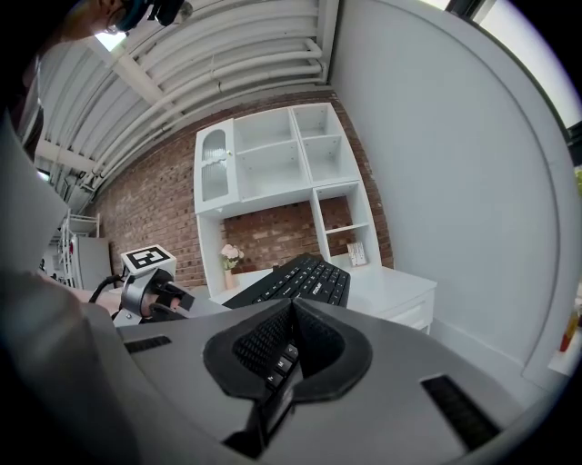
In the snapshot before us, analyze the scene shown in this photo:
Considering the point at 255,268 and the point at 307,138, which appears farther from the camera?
the point at 255,268

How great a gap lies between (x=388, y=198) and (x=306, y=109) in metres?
0.913

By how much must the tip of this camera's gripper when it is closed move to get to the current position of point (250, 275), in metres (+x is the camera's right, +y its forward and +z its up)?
(-0.302, 0.854, -0.274)

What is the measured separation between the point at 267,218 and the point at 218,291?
0.625 meters

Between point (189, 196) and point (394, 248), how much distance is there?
1.856m

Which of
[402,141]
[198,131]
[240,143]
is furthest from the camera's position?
[198,131]

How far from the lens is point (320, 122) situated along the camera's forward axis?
93.5cm

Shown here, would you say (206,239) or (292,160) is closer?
(206,239)

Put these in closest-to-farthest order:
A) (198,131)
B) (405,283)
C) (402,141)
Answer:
1. (405,283)
2. (402,141)
3. (198,131)

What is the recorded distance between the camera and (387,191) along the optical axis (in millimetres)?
915

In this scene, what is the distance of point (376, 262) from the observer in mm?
698

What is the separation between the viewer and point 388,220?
0.990 metres

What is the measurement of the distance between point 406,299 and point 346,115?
157.4 cm

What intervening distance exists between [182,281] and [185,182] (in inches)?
37.42

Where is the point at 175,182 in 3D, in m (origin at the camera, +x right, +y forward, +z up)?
(-1.181, 1.101, 0.500)

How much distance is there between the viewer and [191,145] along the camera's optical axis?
3.663 feet

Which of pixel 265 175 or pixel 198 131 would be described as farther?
pixel 198 131

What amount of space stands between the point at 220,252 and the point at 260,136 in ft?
3.181

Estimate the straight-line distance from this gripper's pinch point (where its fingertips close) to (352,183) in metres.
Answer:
0.788

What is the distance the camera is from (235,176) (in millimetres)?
734

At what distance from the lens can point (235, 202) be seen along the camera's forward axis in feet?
2.379

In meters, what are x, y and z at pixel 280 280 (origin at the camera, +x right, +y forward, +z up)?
(-0.024, 0.260, -0.096)

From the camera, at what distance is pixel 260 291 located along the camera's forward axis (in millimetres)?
217

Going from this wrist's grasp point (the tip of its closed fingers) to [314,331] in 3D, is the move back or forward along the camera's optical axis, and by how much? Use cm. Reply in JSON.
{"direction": "back", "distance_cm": 2.9}

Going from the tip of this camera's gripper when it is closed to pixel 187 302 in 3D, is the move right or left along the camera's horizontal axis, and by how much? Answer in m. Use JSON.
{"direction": "left", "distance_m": 0.111}

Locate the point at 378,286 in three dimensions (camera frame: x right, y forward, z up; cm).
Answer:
(36.1, 49.8, -23.2)

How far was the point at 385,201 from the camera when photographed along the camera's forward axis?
3.209 ft
